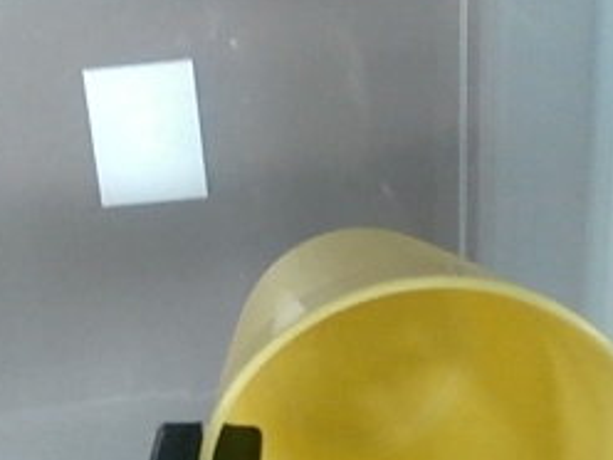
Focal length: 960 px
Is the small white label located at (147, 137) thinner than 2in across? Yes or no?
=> yes
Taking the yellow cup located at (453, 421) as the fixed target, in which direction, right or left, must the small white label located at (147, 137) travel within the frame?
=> right
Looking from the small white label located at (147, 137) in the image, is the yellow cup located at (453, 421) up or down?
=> down
